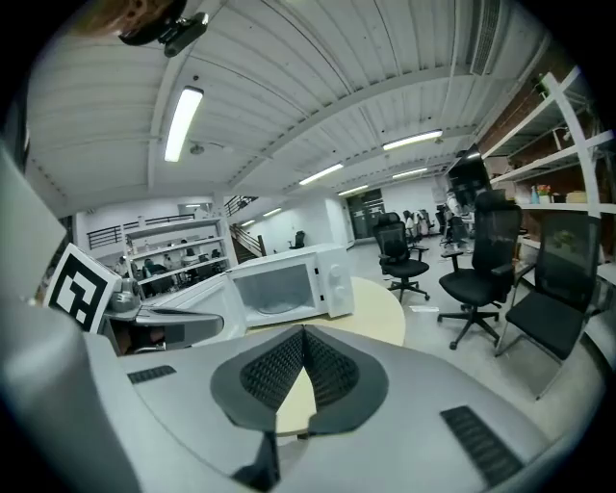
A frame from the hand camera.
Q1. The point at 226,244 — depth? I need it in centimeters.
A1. 312 centimeters

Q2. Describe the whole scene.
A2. A gripper with dark textured fingers points toward a white appliance on a pale round surface in a large indoor workspace. Black chairs stand to the right, and shelves holding various items line both sides. Long bright lights hang under a pale ribbed ceiling.

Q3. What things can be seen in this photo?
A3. A white microwave, a round pale table, black office chairs, shelves, ceiling lights, a black-and-white marker and a gripper are in view.

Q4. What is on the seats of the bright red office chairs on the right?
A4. The chairs are black, not red.

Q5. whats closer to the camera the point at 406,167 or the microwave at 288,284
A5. the microwave at 288,284

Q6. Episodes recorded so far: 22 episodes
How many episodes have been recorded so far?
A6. So far, 22 episodes have been recorded.

